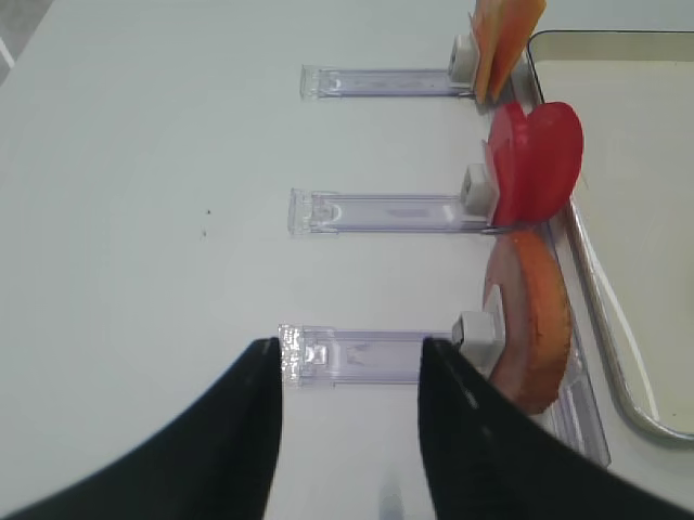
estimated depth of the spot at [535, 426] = 8.1 centimetres
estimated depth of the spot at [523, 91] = 47.2 centimetres
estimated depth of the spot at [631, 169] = 41.8 centimetres
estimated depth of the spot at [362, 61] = 50.6 centimetres
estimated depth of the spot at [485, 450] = 7.4 centimetres
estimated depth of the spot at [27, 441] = 30.4 centimetres
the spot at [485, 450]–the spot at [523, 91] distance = 44.9 centimetres
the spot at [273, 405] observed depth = 10.7 centimetres
